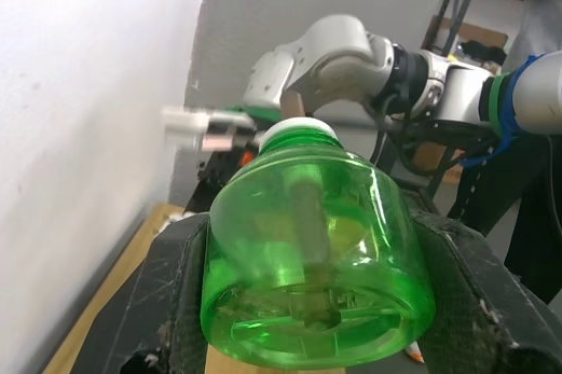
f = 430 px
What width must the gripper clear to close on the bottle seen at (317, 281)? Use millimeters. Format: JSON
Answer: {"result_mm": 39}
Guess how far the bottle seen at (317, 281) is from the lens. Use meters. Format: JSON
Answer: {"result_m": 0.068}
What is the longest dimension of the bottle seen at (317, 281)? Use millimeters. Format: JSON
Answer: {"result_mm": 59}
